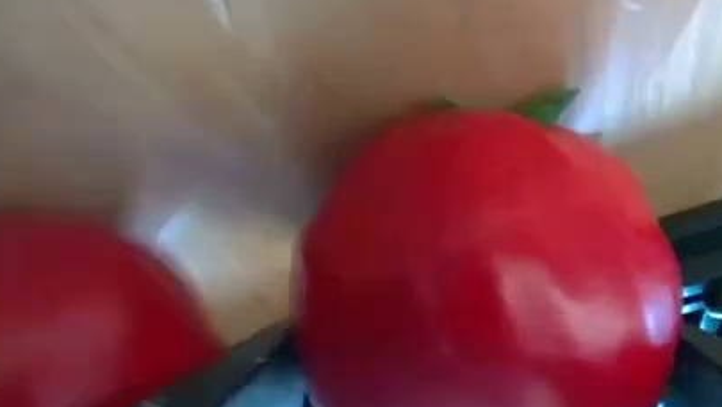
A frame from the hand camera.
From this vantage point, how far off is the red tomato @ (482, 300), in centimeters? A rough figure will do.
7
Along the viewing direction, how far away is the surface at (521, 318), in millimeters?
73
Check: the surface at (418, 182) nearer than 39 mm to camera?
no
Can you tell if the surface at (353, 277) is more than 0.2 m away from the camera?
no
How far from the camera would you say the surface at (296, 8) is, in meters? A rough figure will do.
0.08
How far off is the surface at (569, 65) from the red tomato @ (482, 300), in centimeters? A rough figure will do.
5
